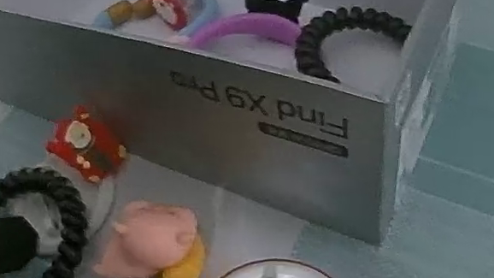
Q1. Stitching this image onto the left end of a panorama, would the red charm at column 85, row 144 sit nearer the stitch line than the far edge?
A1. no

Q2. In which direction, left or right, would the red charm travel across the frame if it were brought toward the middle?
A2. right

